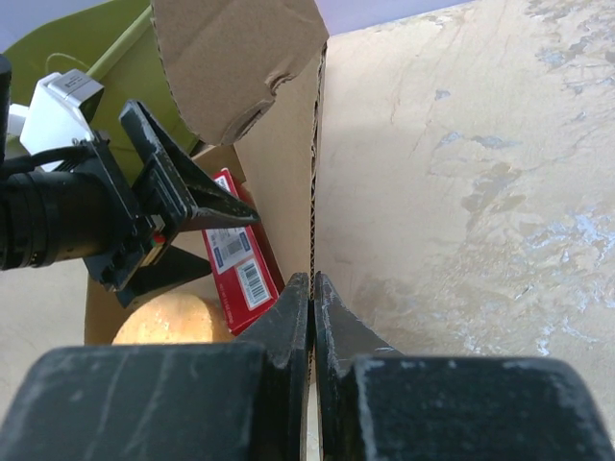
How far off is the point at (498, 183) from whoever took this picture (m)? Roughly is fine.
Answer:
I'd estimate 0.32 meters.
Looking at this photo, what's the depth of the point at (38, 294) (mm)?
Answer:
Depth: 490 millimeters.
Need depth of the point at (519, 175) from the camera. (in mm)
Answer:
Approximately 318 millimeters.
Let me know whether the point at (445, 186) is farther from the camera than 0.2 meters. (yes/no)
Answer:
yes
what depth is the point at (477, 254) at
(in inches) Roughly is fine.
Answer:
12 inches from the camera.
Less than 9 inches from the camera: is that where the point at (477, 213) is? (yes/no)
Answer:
no
